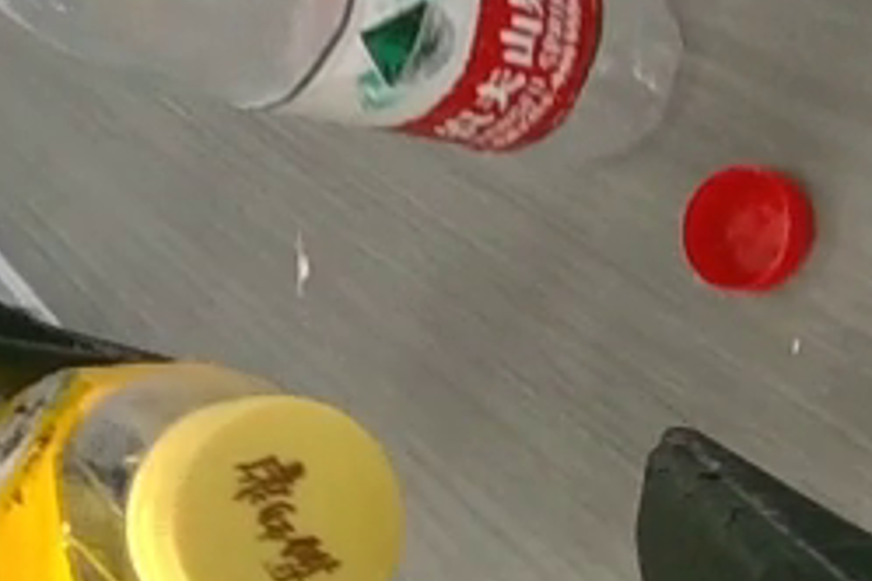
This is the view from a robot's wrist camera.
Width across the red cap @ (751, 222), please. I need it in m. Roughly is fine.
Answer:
approx. 0.03 meters
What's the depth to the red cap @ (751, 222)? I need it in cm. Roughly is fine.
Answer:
approx. 35 centimeters
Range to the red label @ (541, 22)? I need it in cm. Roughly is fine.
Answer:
approx. 33 centimeters
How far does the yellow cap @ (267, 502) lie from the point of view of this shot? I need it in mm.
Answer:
approx. 165 millimeters
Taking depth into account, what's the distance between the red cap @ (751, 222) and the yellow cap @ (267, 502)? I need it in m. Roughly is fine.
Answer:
approx. 0.23 meters
